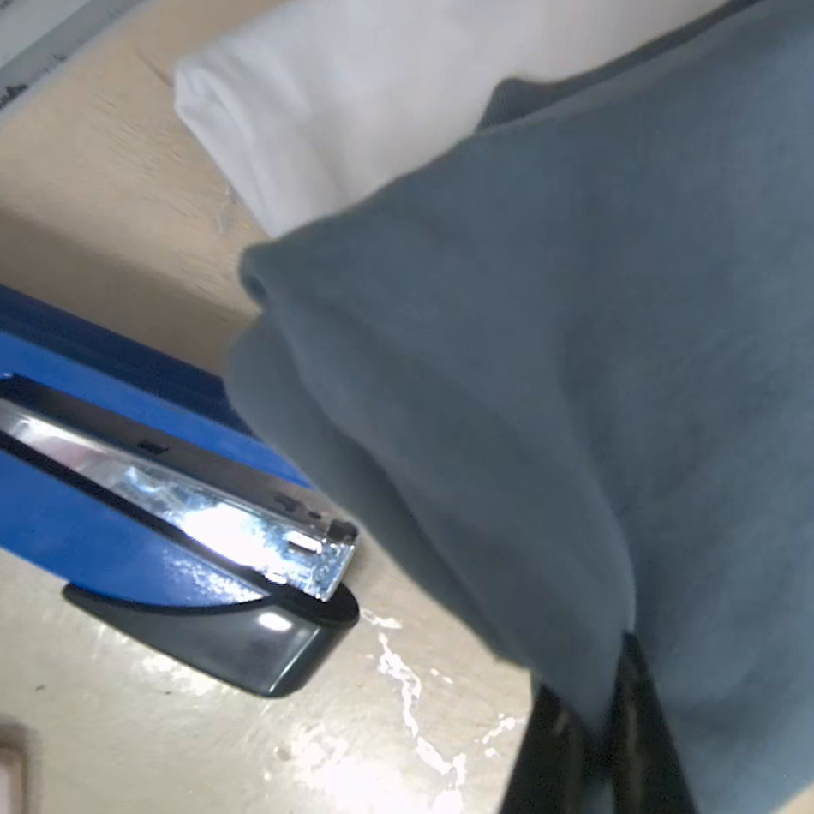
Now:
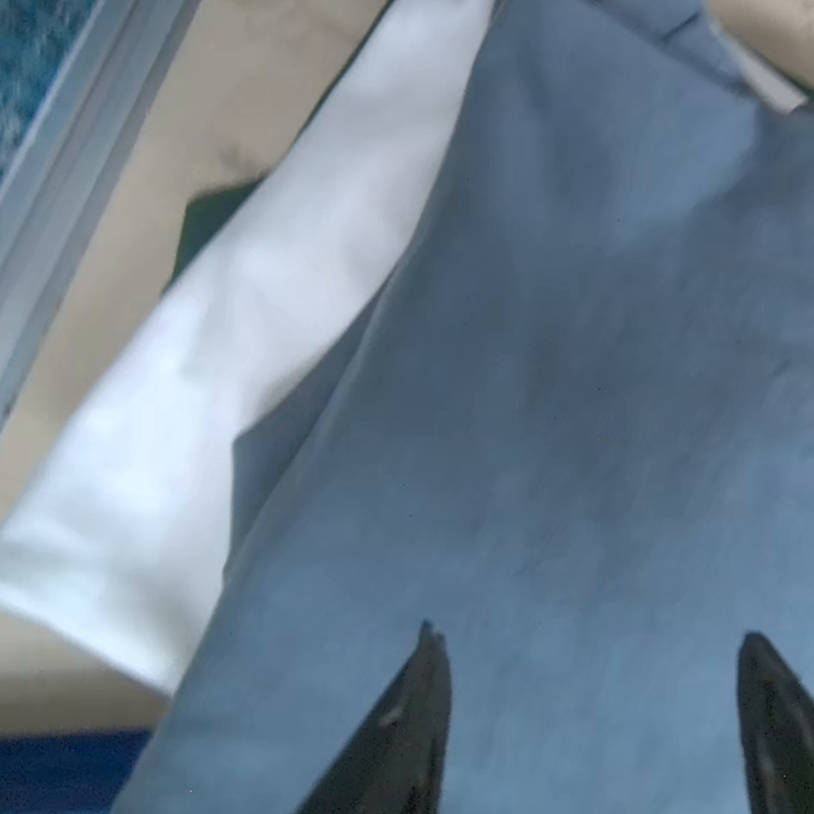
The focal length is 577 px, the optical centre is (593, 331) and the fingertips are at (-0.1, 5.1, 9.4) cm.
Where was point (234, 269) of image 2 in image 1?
out of view
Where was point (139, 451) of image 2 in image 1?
[382, 51]
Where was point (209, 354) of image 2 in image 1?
[482, 2]
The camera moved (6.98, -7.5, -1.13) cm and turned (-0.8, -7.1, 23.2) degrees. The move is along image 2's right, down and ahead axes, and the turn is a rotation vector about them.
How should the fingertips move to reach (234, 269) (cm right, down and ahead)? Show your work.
Match in image 1: out of view, so can't triangulate
Depth ≈ 16.6 cm
Right of the camera ≈ -10.3 cm
Down from the camera ≈ -1.6 cm
From the fingertips = (right, down, depth) − fingertips = (-10.3, -1.6, 16.6) − (-0.1, 5.1, 9.4) = (-10.2, -6.7, 7.2) cm
Between the fingers? no
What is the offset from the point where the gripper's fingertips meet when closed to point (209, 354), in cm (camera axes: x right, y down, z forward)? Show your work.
Match in image 1: (482, 2)
Lens distortion: small
Corrected for the turn = (482, 2) rotated by (0.8, 7.1, -23.2) degrees = (434, 56)
Parallax in y = 56 − 354 = -298 px
Pixels from centre = 56 − 331 = -275 px
Depth = (focal length × move down − pixels from centre × move ahead) / parallax = (577 × (-7.5) − (-275) × (-1.13)) / (-298) = (-4327.5 − 310.75) / (-298) = -4638.25 / (-298) = 15.6 cm
Right of the camera = (x − centre x) × depth / focal length = (209 − 593) × 15.6 / 577 = -10.4 cm
Down from the camera = (y − centre y) × depth / focal length = (354 − 331) × 15.6 / 577 = 0.6 cm
From the fingertips = (right, down, depth) − fingertips = (-10.4, 0.6, 15.6) − (-0.1, 5.1, 9.4) = (-10.3, -4.5, 6.2) cm
Between the fingers? no
